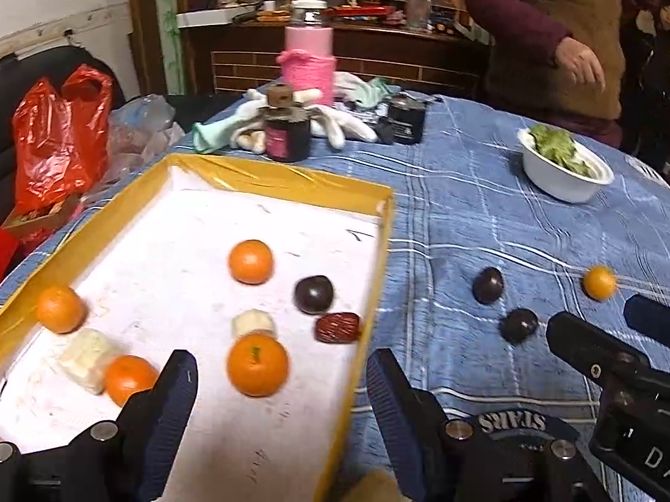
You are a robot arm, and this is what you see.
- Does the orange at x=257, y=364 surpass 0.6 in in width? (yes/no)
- yes
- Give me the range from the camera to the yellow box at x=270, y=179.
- 0.351 m
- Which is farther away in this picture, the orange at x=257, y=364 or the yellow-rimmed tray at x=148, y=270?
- the yellow-rimmed tray
